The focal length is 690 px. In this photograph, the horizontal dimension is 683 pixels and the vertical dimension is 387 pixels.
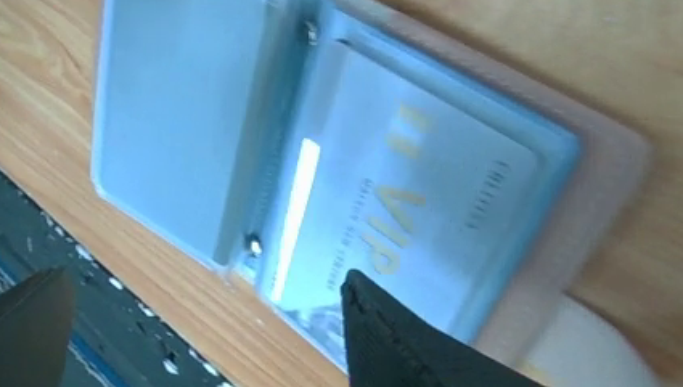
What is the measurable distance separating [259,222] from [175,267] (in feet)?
0.221

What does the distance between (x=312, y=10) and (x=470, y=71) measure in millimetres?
41

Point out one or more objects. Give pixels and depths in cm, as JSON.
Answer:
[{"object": "pale credit card", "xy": [421, 180], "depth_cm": 15.8}]

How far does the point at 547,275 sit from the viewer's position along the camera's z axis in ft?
0.514

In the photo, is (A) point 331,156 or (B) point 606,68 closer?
(B) point 606,68

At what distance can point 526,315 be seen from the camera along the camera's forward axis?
163 mm

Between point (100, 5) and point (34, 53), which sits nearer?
point (100, 5)

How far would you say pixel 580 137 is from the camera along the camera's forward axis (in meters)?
0.145

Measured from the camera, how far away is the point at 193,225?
0.684 feet

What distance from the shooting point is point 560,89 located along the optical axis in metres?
0.145

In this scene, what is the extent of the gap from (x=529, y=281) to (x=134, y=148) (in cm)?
12.0

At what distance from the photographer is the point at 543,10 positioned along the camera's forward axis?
0.464 feet

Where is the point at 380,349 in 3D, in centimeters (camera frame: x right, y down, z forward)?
(0.6, 2.5, 11.2)

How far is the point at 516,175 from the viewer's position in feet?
0.475

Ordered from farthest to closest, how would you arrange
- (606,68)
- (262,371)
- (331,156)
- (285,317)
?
1. (262,371)
2. (285,317)
3. (331,156)
4. (606,68)

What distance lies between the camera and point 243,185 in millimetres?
193

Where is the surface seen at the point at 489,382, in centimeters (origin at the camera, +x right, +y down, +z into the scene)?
(1.8, 2.4, 9.0)

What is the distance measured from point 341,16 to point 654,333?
0.094m
